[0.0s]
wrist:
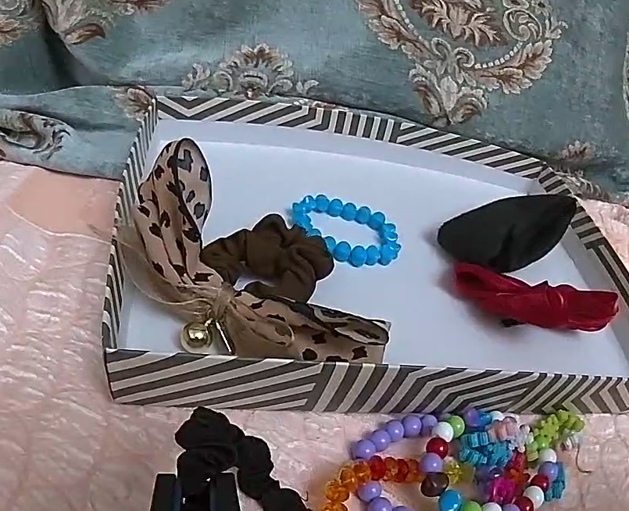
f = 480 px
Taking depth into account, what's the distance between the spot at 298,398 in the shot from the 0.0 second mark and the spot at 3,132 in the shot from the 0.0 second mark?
0.306 m
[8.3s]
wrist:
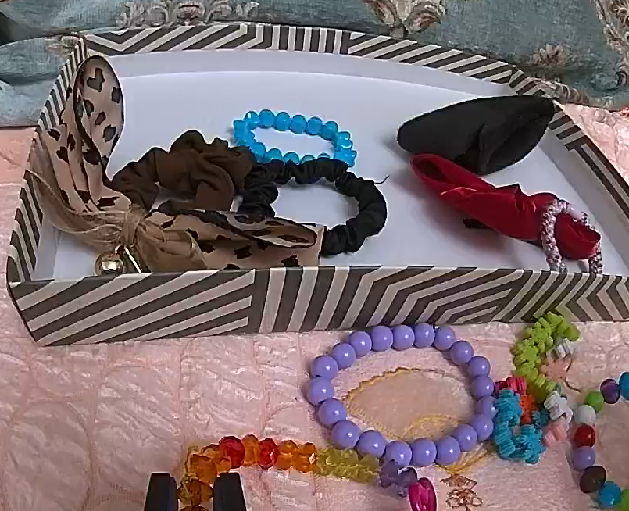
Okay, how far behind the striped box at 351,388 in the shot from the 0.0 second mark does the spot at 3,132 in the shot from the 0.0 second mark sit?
0.131 m
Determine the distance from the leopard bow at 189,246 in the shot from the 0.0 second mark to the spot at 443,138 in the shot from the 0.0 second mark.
0.252 m
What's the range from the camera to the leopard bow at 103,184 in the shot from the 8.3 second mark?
0.175 m
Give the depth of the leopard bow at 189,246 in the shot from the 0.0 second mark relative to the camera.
0.197 m
